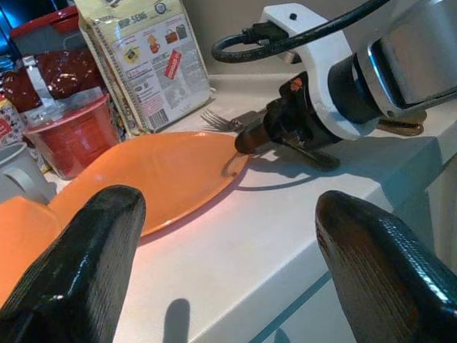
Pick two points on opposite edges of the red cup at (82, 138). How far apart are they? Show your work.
True size ≈ 9.8 cm
Edges: (43, 156), (112, 126)
Size in pixels = √((112 - 43)² + (156 - 126)²) = 75 px
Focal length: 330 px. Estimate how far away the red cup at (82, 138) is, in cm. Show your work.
Depth = focal length · true size / size in pixels = 330 · 9.8 / 75 = 43.1 cm
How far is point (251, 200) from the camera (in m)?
0.265
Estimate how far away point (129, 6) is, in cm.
46.3
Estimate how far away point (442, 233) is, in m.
0.358
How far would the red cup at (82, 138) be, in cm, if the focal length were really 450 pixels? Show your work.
Depth = focal length · true size / size in pixels = 450 · 9.8 / 75 = 58.8 cm
